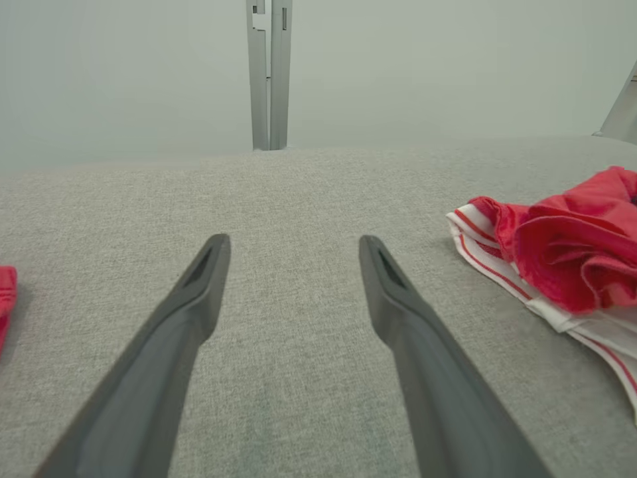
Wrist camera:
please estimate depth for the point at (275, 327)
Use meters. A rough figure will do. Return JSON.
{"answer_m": 0.18}
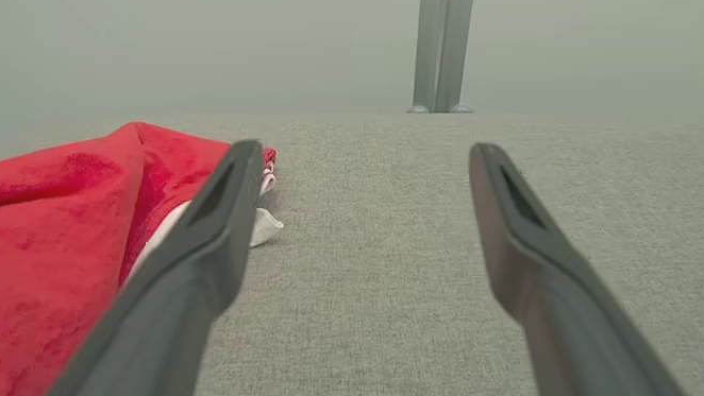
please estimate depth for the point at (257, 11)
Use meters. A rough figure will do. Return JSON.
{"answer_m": 0.73}
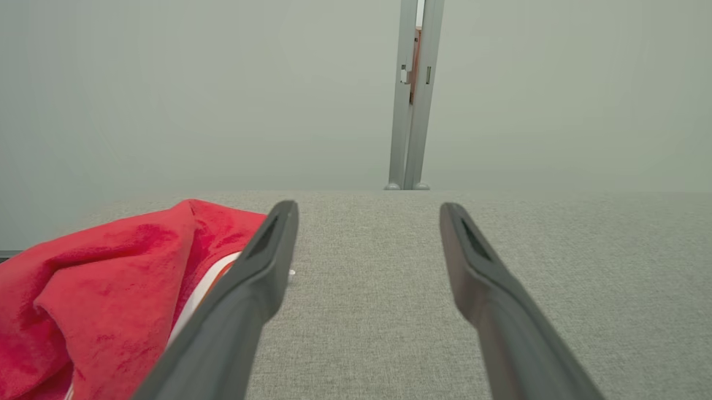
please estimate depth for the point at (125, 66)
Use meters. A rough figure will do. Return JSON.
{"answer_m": 0.68}
